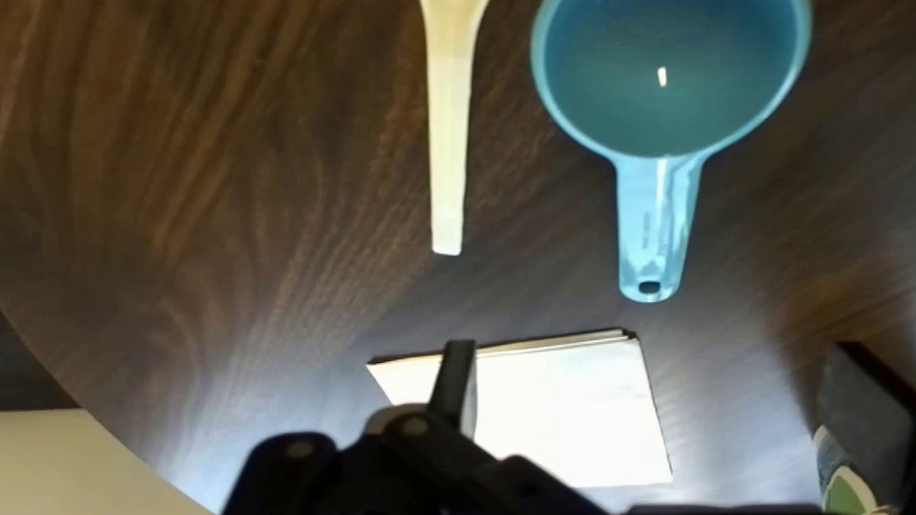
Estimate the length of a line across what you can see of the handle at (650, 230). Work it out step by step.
Actual size ≈ 2.3 cm
Edges: (619, 231), (689, 229)
Size in the image = √((689 − 619)² + (231 − 229)²) = 70 px
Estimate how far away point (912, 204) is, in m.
0.212
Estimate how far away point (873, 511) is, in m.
0.258
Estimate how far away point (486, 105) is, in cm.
19.7
